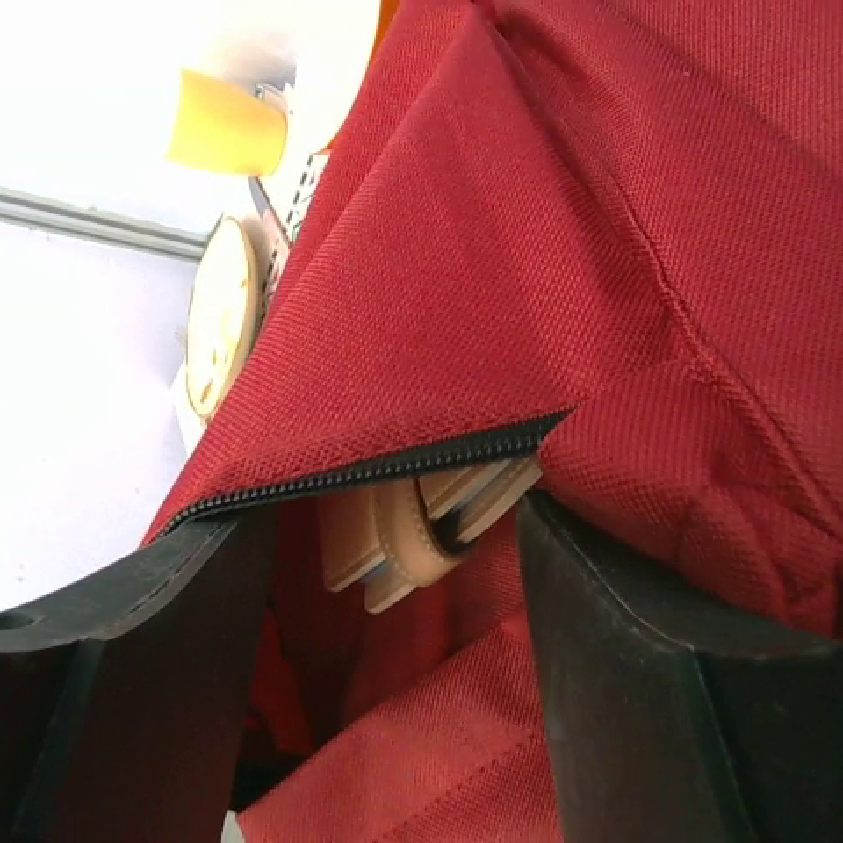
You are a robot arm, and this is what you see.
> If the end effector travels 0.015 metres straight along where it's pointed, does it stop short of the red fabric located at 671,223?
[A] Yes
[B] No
A
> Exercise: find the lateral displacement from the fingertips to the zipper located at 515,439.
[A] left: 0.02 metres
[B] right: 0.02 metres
B
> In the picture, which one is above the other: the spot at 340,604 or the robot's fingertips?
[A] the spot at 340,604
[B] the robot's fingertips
B
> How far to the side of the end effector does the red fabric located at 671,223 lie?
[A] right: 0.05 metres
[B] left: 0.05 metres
A
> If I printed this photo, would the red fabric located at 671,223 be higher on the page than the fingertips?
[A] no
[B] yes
B
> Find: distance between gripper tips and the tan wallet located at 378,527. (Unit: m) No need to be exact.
0.01 metres
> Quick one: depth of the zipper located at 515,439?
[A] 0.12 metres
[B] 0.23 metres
A
